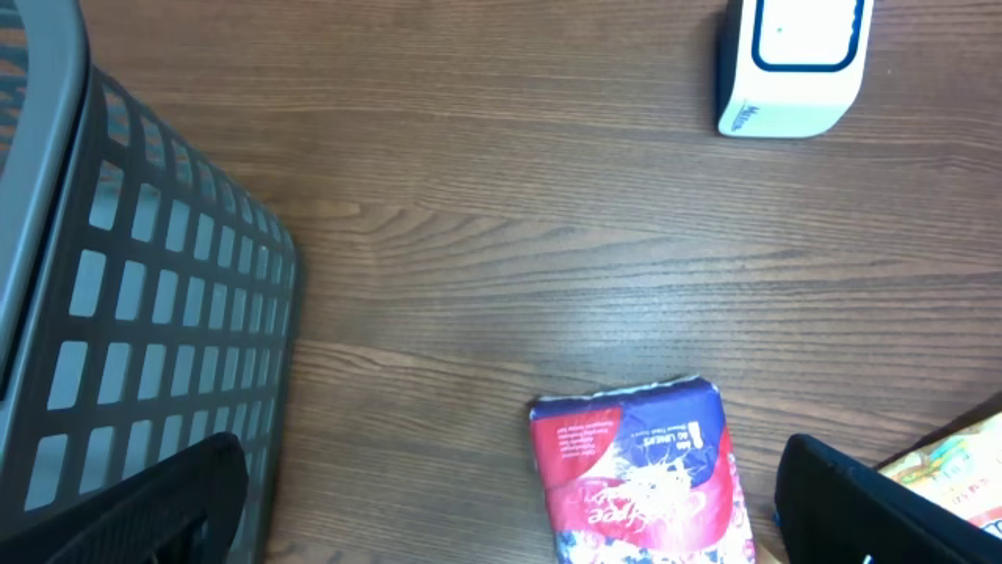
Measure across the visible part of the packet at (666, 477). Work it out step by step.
Real size ≈ 12.8 cm
Edges: (547, 495), (734, 467)
Apparent size = √((734 − 547)² + (495 − 467)²) = 189 px
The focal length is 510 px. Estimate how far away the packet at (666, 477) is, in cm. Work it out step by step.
Depth = focal length × real size / apparent size = 510 × 12.8 / 189 = 34.5 cm
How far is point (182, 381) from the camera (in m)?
0.267
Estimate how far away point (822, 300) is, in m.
0.403
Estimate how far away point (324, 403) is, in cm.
42.6
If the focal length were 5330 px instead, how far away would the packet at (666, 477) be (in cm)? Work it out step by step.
Depth = focal length × real size / apparent size = 5330 × 12.8 / 189 = 361.0 cm
